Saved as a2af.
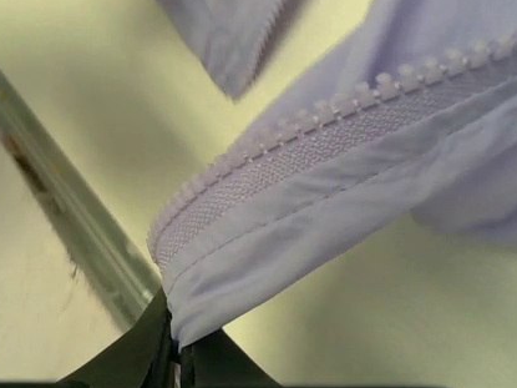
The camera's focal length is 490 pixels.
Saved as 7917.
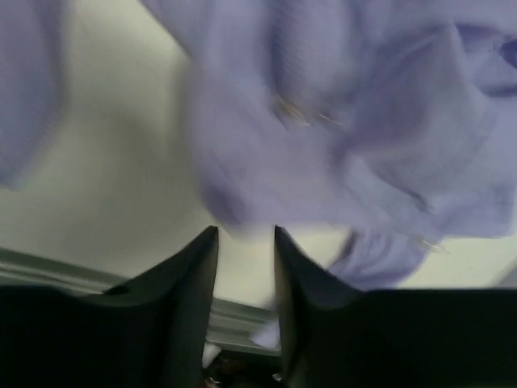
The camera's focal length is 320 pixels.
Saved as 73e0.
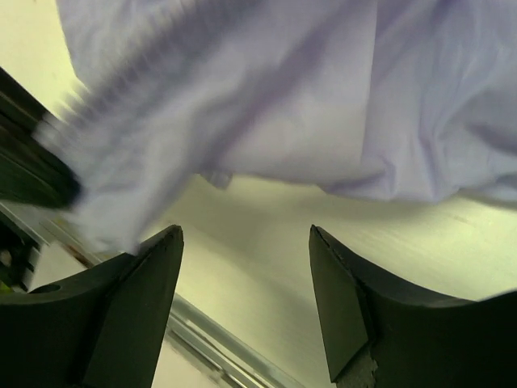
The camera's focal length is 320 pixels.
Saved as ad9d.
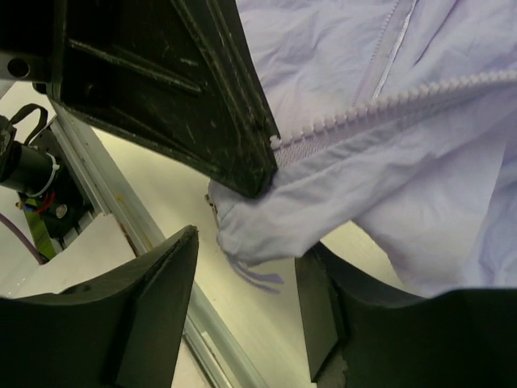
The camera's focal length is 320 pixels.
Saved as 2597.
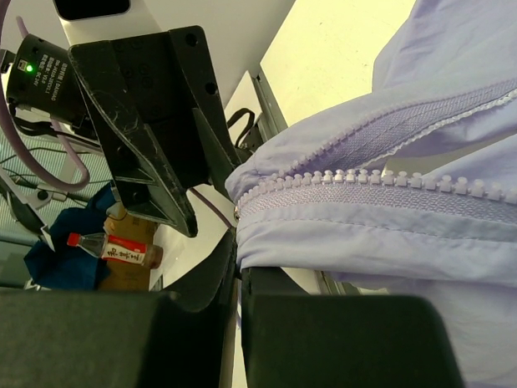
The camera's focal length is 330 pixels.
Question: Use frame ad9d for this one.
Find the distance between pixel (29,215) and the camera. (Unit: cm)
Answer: Roughly 46.0 cm.

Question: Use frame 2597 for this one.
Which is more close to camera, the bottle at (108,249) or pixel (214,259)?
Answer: Pixel (214,259).

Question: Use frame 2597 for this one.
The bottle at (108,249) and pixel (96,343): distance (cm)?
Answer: Roughly 88.0 cm.

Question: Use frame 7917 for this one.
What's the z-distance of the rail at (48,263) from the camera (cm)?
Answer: Roughly 19.6 cm.

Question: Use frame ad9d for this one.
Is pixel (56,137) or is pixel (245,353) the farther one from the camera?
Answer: Pixel (56,137).

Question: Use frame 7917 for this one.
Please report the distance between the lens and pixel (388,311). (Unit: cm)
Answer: Roughly 3.2 cm.

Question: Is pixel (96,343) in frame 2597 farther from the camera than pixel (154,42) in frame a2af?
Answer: Nope.

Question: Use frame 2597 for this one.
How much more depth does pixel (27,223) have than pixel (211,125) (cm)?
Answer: Roughly 65.0 cm.

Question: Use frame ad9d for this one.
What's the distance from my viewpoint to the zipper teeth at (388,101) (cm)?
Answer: Roughly 9.5 cm.

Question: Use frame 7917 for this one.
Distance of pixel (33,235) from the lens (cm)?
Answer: Roughly 18.3 cm.

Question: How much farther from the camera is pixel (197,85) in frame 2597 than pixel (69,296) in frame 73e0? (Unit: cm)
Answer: 12.9 cm.

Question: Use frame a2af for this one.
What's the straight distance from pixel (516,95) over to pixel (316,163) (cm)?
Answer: Roughly 5.3 cm.

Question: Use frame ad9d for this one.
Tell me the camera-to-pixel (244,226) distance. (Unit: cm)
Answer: Roughly 10.7 cm.

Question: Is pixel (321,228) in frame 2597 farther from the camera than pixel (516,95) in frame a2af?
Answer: Nope.

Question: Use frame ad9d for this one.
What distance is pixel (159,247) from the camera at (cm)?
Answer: Roughly 11.3 cm.

